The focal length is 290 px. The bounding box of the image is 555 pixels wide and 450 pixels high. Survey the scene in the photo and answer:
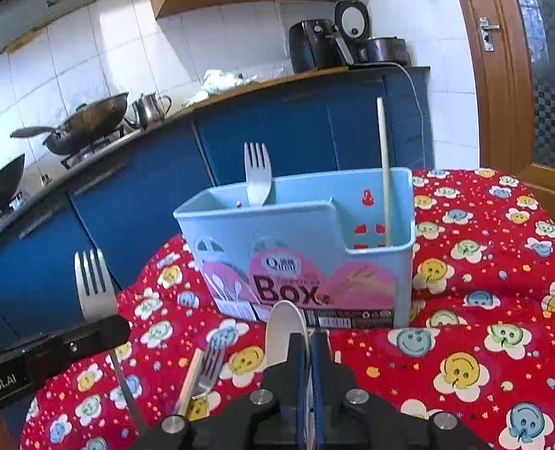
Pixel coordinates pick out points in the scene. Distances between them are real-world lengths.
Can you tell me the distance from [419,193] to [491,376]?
28.9 centimetres

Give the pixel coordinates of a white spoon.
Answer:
(283, 322)

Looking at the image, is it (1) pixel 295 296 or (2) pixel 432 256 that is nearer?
(1) pixel 295 296

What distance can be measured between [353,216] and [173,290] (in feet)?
0.80

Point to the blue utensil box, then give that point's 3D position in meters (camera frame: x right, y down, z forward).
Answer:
[299,242], at (0.014, 0.012, 0.190)

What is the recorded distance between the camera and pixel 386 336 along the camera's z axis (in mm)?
190

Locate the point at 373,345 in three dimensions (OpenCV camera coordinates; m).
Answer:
(0.069, 0.086, 0.186)

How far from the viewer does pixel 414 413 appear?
128mm

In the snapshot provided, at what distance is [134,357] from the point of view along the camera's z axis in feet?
0.80

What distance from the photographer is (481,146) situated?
1.14 meters

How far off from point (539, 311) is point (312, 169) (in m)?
0.88

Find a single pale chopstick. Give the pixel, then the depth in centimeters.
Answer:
[385, 154], 20.0 centimeters

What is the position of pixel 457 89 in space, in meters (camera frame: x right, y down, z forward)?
(0.877, -0.737, 1.133)

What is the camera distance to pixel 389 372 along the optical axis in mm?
161

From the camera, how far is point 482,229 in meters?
0.26

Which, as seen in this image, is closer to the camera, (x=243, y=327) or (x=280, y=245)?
(x=280, y=245)

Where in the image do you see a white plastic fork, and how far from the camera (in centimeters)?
(258, 173), 24.7 centimeters

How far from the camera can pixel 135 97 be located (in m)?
1.02

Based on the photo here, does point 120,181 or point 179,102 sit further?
point 179,102

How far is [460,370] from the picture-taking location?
14.1cm

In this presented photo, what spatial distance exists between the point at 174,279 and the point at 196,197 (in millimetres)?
148
